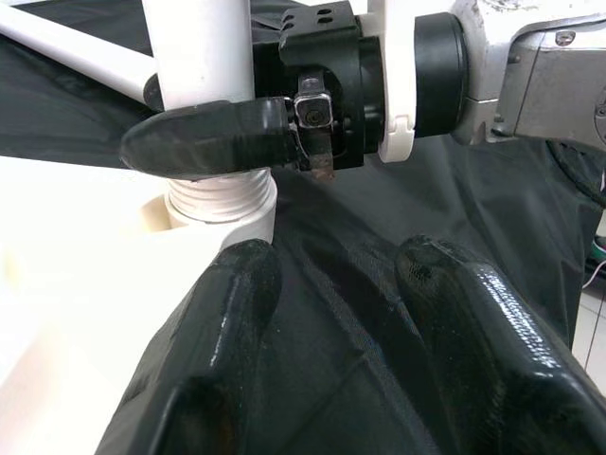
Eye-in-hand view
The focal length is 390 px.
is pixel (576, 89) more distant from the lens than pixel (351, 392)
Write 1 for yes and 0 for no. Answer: 0
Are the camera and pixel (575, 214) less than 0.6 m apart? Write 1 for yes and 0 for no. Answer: 1
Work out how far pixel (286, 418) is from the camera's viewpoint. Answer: ~0.159 m.
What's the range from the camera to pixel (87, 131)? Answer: ~0.259 m.
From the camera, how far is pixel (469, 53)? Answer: ~0.128 m.
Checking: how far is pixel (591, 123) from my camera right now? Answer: ~0.127 m.
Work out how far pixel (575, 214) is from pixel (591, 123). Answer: ~0.188 m.
